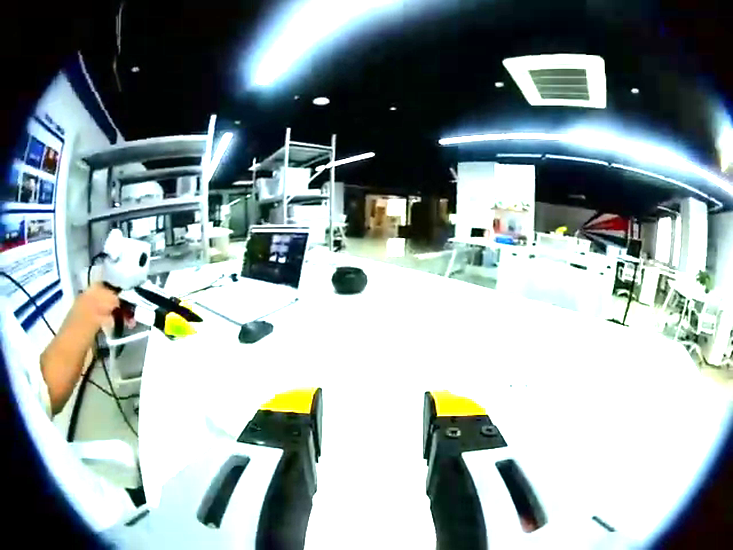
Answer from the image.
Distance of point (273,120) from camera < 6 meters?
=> yep
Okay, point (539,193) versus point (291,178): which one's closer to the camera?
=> point (291,178)
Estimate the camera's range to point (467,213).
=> 5.15 meters
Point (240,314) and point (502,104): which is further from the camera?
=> point (502,104)
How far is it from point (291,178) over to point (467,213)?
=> 4.09 meters
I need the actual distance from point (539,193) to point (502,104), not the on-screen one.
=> 2.79 meters
